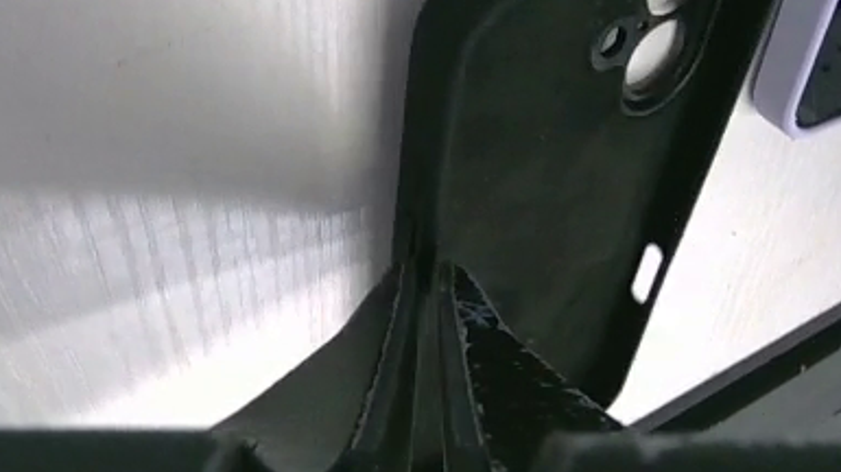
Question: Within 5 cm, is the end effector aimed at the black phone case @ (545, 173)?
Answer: Yes

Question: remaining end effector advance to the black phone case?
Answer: 2.7 cm

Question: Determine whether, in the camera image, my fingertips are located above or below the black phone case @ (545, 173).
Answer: Below

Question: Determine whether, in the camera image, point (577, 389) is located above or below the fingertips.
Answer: Below

